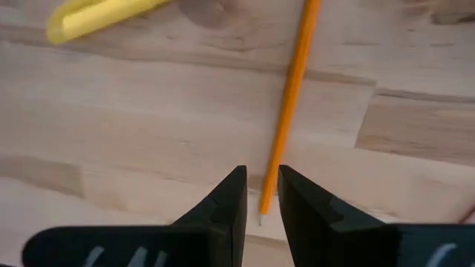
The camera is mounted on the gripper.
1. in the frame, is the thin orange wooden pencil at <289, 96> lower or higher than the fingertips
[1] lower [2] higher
2
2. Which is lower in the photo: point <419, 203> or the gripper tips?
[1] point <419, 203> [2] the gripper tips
1
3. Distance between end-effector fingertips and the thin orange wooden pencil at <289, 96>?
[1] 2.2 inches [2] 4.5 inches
1
